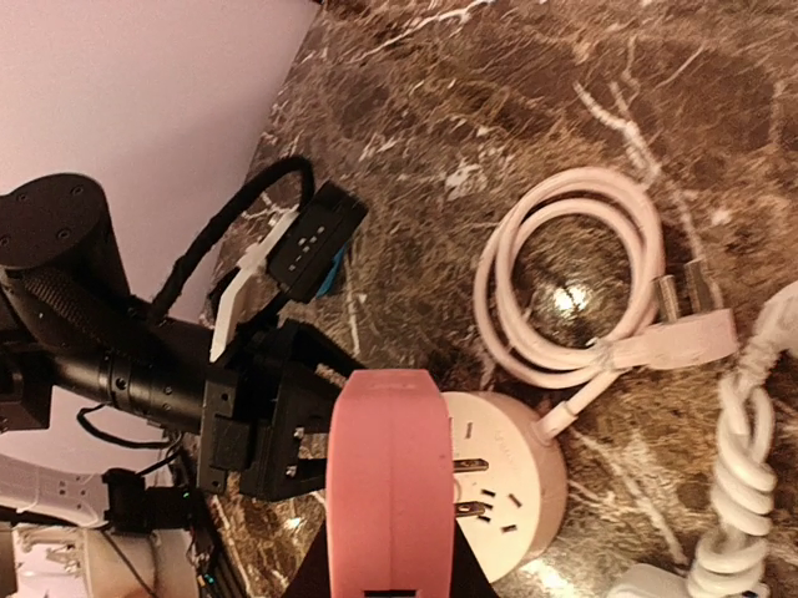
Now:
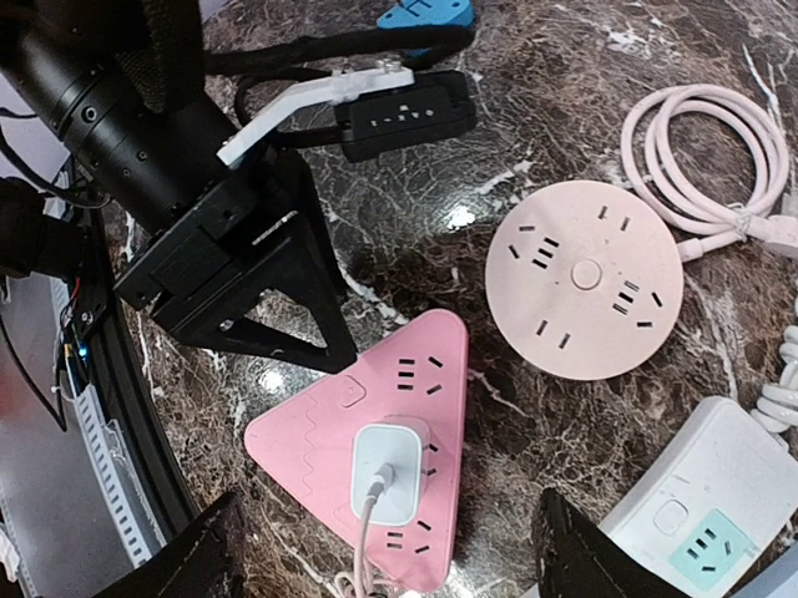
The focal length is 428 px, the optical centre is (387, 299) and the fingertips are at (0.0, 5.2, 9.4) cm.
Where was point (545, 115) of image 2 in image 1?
[416, 314]
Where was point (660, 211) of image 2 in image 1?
[528, 379]
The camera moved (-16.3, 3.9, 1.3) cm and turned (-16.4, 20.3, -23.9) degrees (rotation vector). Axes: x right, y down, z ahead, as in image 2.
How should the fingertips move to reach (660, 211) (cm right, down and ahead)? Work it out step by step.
In image 1: (528, 379)
Lens distortion: too large to triangulate
Depth ≈ 19.9 cm
Right of the camera ≈ 15.0 cm
Down from the camera ≈ -4.9 cm
Offset = (right, down, depth) - fingertips = (15.0, -4.9, 19.9) - (0.0, 5.2, 9.4) = (15.0, -10.1, 10.5) cm
Would the fingertips close on that exact spot? no
